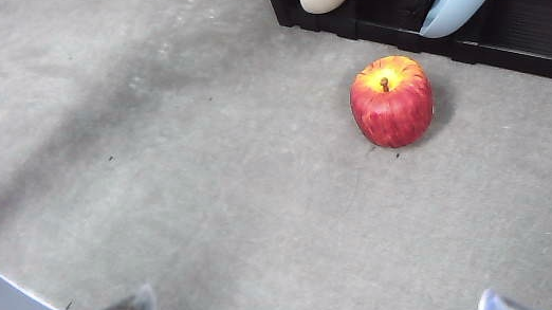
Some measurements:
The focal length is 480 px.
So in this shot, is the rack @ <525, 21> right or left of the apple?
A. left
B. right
B
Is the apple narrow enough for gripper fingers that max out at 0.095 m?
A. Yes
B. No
A
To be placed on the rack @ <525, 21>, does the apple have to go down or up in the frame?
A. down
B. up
B
